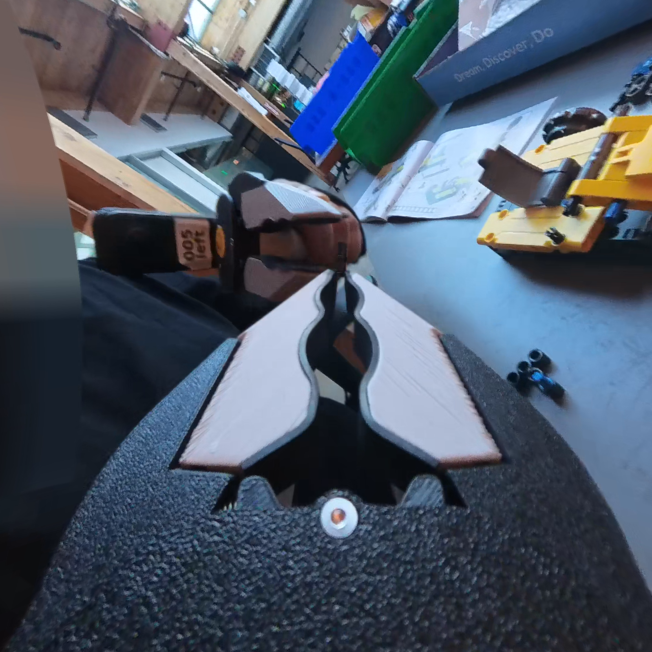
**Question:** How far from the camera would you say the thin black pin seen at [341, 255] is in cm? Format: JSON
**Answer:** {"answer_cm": 14.9}

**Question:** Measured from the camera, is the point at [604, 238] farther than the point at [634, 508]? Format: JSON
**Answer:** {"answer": true}

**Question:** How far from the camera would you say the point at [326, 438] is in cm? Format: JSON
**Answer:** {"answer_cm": 31.7}

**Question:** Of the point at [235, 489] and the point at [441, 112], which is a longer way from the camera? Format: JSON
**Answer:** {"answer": "point at [441, 112]"}

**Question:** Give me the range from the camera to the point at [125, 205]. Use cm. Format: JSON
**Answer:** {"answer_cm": 87.7}

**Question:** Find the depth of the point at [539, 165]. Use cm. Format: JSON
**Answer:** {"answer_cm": 18.8}

